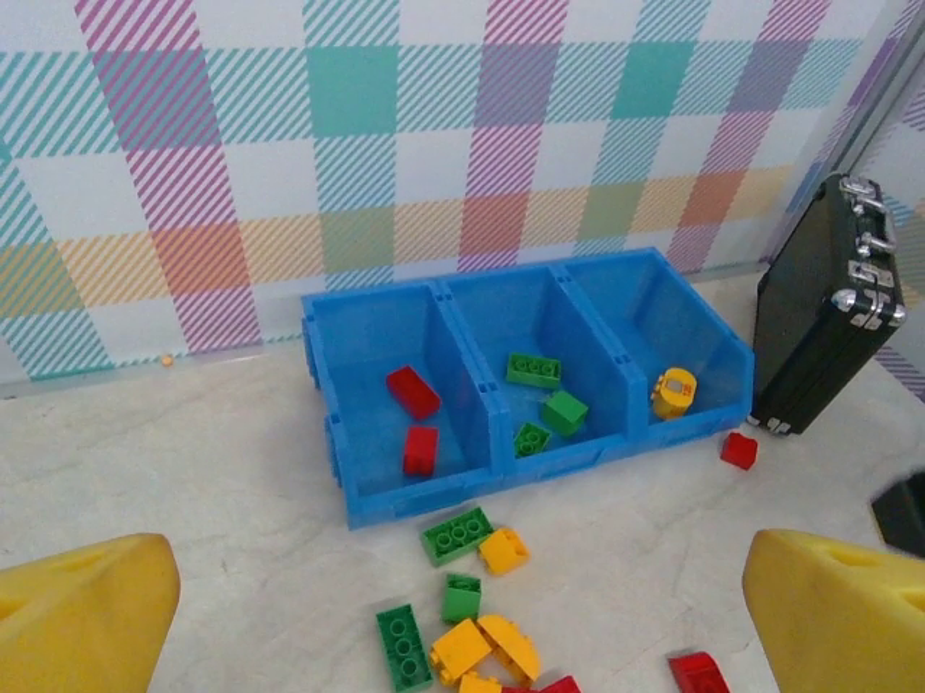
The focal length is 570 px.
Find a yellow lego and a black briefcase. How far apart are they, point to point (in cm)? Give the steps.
Yellow lego: pixel (672, 390), depth ≈ 67.5 cm
Black briefcase: pixel (831, 303), depth ≈ 55.3 cm
Gap across the image ≈ 14.6 cm
Depth gap = 67.5 - 55.3 = 12.2 cm
Straight-line distance = √(gap across the image² + depth gap²) = √(14.6² + 12.2²) = 19.0 cm
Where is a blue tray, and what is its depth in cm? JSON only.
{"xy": [333, 419], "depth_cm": 51.2}
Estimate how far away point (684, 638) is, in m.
0.509
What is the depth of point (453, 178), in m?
0.665
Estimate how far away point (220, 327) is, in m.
0.698
